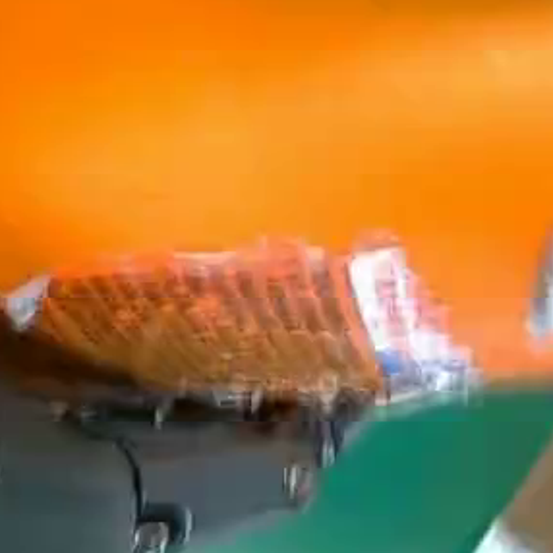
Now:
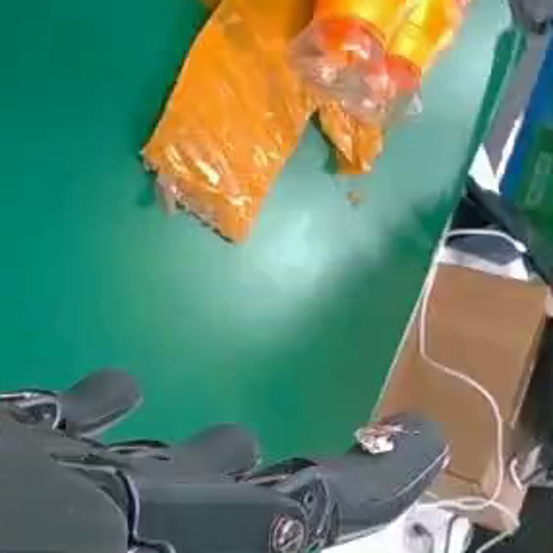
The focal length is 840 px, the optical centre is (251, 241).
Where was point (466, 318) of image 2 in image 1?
out of view
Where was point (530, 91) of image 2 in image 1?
out of view
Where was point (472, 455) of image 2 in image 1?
out of view
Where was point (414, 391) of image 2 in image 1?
out of view
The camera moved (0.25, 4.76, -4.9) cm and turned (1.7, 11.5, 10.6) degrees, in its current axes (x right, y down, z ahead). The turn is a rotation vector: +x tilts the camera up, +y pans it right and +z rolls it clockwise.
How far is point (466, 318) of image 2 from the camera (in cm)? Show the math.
In image 1: out of view, so can't triangulate
Estimated depth ≈ 85.7 cm
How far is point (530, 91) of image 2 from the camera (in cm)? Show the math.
In image 1: out of view, so can't triangulate
Estimated depth ≈ 299.3 cm
